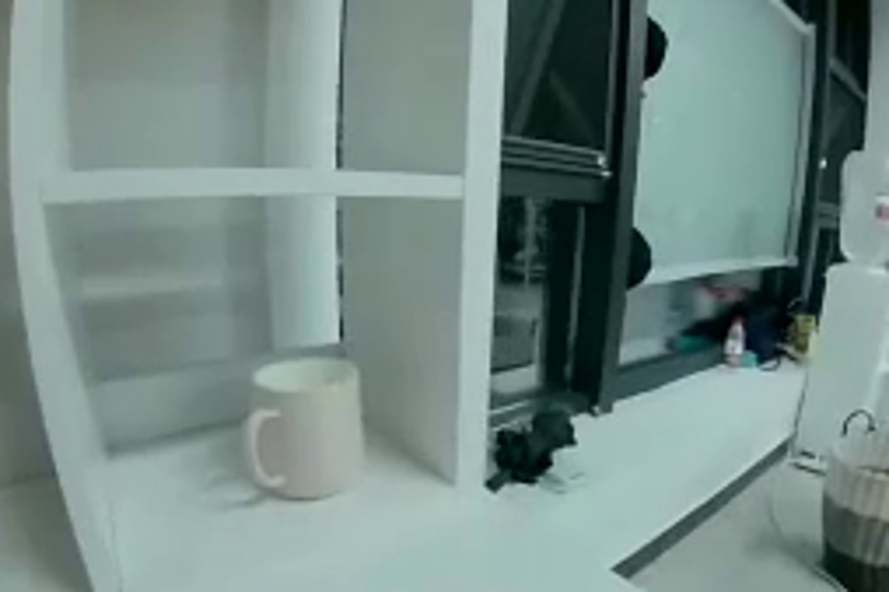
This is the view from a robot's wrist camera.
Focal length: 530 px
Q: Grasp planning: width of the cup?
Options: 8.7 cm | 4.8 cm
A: 8.7 cm
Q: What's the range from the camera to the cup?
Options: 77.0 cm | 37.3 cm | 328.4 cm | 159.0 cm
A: 37.3 cm
